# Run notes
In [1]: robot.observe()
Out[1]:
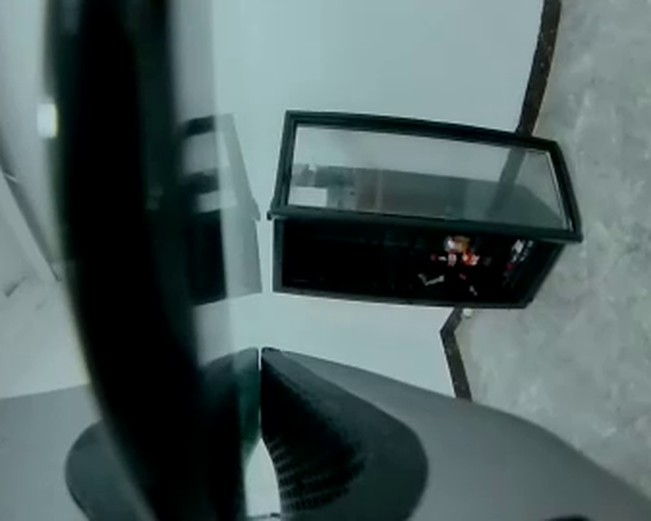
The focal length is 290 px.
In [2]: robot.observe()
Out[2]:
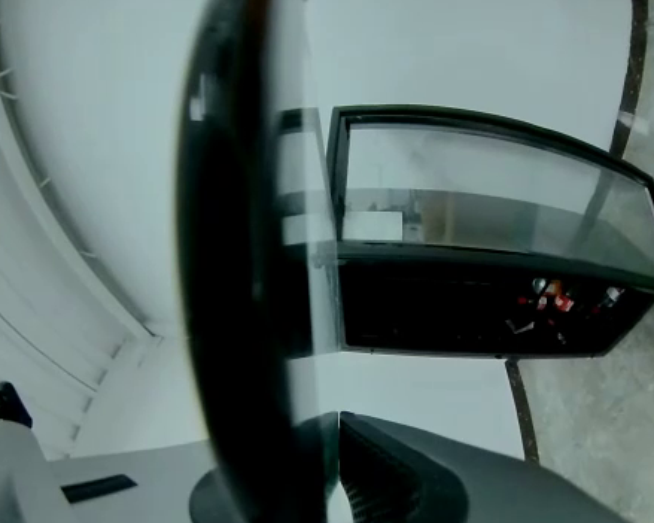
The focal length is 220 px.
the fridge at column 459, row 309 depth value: 674 mm
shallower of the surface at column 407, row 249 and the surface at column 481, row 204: the surface at column 407, row 249
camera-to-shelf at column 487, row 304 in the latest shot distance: 669 mm
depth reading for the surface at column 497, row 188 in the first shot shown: 1181 mm
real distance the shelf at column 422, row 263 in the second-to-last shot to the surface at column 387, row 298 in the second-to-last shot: 245 mm
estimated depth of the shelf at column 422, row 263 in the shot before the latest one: 1228 mm
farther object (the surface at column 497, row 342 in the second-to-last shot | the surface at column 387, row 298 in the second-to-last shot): the surface at column 497, row 342 in the second-to-last shot
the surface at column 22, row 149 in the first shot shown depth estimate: 997 mm
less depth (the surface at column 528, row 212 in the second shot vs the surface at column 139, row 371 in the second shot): the surface at column 528, row 212 in the second shot
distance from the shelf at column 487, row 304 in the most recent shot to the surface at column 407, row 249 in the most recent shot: 550 mm
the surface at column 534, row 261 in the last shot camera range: 321 mm
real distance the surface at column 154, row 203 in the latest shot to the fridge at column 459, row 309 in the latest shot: 1308 mm
